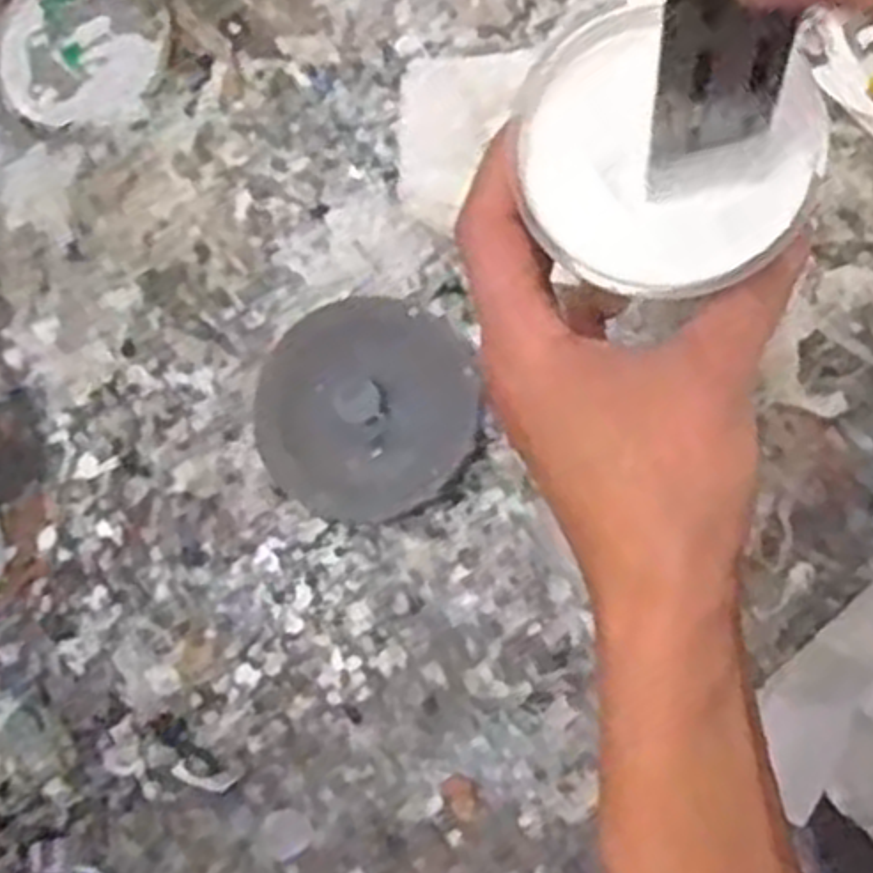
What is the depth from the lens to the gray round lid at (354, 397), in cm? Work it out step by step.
Opposite edges: (252, 412), (485, 412)
Physical span across the view ≈ 10.6 cm
Apparent span = 485 − 252 = 233 px
Focal length ≈ 1280 px
Distance = focal length × physical span ÷ apparent span = 1280 × 10.6 ÷ 233 = 58.2 cm
